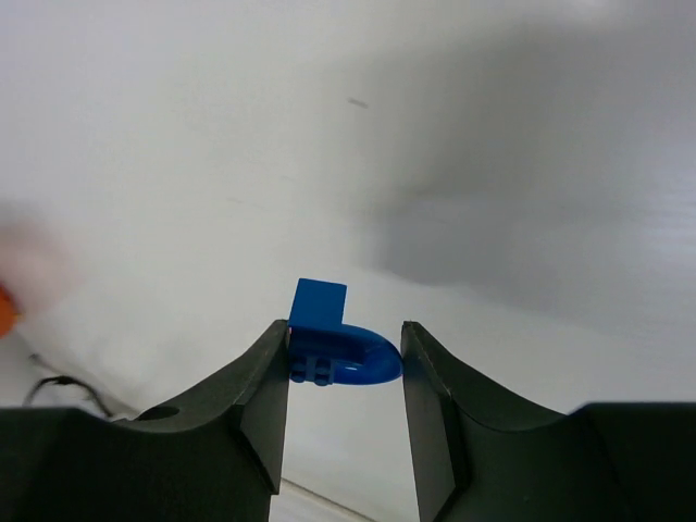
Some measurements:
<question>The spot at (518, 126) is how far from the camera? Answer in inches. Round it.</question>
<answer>approximately 6 inches</answer>
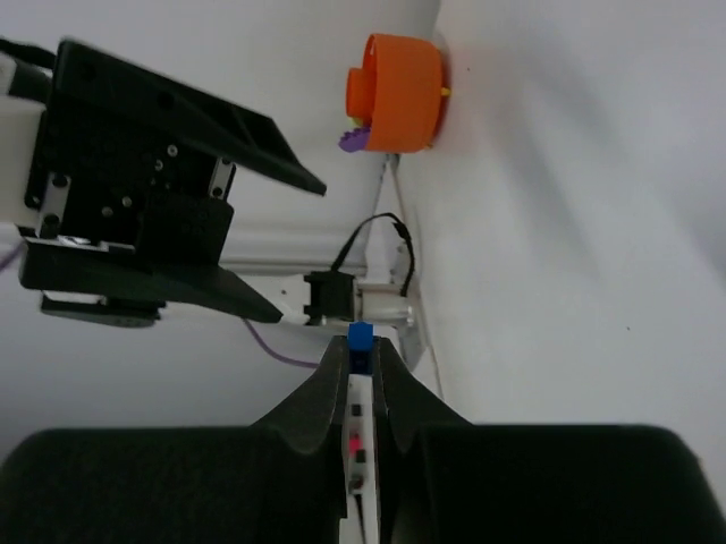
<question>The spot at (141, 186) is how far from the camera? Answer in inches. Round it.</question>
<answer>approximately 9 inches</answer>
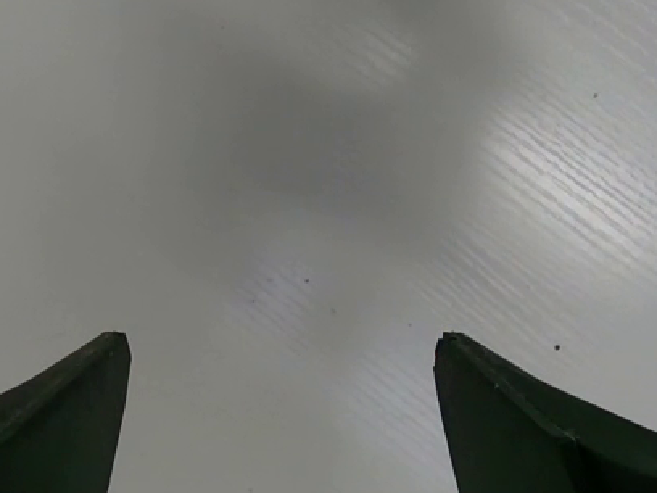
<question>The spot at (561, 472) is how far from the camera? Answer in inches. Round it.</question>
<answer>approximately 3 inches</answer>
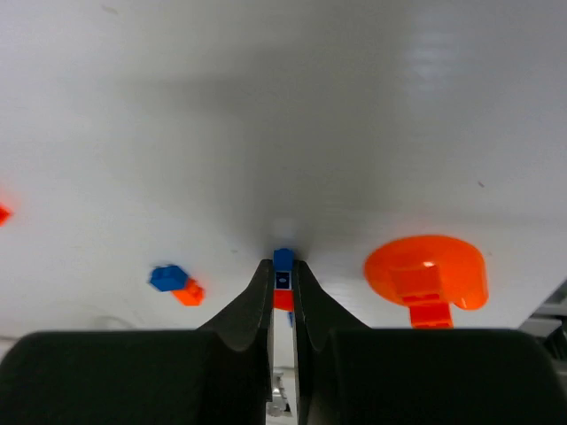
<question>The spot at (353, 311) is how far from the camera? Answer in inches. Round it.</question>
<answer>approximately 7 inches</answer>
